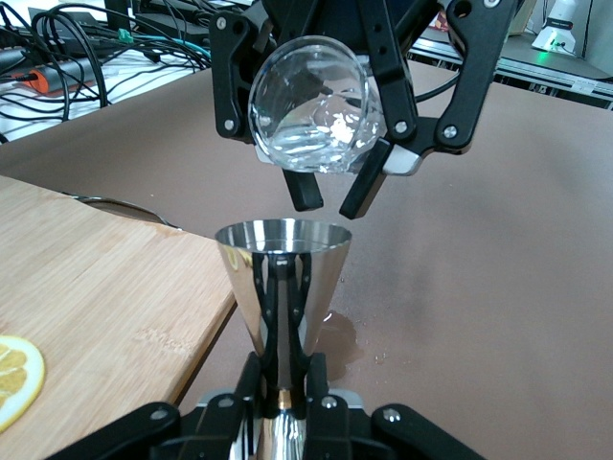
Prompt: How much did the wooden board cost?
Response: Can't tell from the photo.

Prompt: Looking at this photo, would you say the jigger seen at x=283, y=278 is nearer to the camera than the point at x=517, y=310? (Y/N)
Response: Y

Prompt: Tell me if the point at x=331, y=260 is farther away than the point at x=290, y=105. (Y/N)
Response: N

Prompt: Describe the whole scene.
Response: Two black robot grippers are working over a brown surface, one holding a clear rounded container above a shiny metal jigger held by the other. A light wooden board with a cut lemon slice is on the left, and there is a wet patch on the surface near the jigger. Tangled cables and some equipment can be seen in the background.

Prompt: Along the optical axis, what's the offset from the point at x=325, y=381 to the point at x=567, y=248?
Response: 25.3 cm

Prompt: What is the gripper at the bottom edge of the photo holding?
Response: A shiny metal jigger.

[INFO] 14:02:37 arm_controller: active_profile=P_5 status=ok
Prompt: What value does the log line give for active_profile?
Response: The active_profile value is P_5.

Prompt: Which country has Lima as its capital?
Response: Peru.

